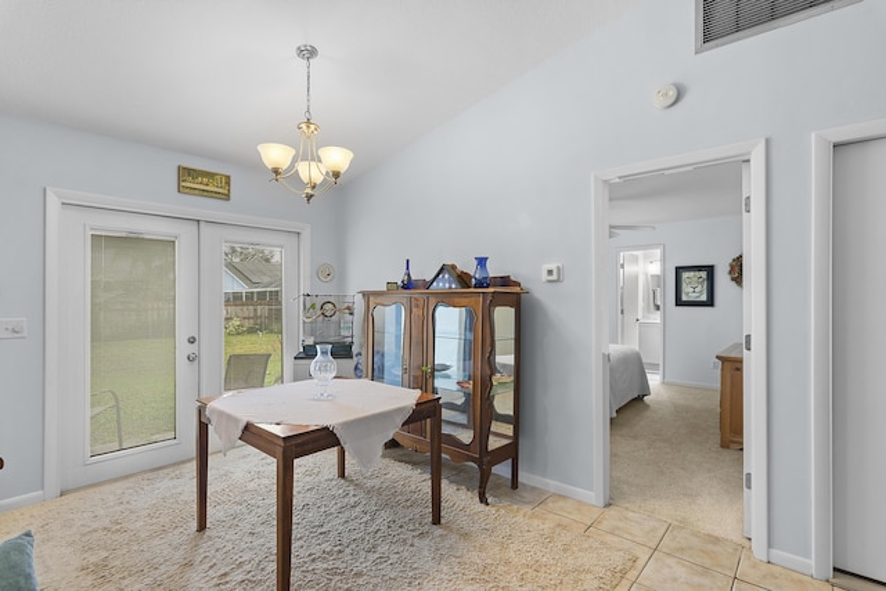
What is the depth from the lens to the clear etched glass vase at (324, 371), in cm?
227.7
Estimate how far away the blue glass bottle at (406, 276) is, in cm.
342.0
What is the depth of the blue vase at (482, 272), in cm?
287.9
